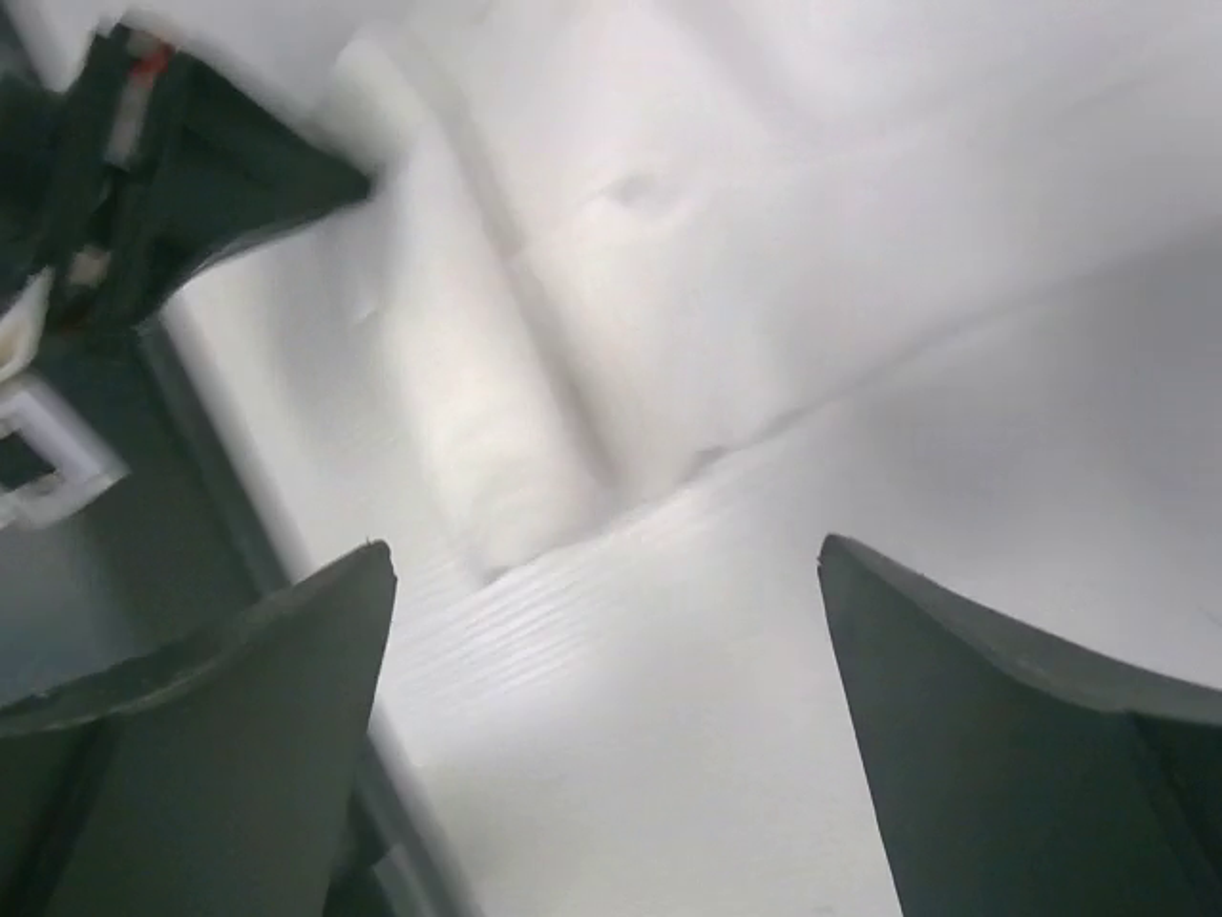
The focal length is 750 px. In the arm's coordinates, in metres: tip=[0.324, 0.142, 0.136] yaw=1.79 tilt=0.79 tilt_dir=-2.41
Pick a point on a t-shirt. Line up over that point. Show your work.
T-shirt: at (631, 268)
Spot straight below the gripper: (773, 439)
Error right in the picture ≈ -0.055 m
Error up in the picture ≈ 0.059 m
Picture right, in the arm's axes = (cos(yaw), sin(yaw)) = (cos(1.79), sin(1.79)) = (-0.217, 0.976)
Picture up, in the arm's axes = (-sin(yaw), cos(yaw)) = (-0.976, -0.217)
Move = error right × picture right + error up × picture up = -0.055 × (-0.217, 0.976) + 0.059 × (-0.976, -0.217) = (-0.046, -0.066) m
Target = tip + move = (0.324, 0.142) + (-0.046, -0.066) = (0.278, 0.076) m
Distance to move = √((-0.046)² + (-0.066)²) = 0.080 m
Lined up before moving (within 0.02 m)? 0.080 ≥ 0.02, so no
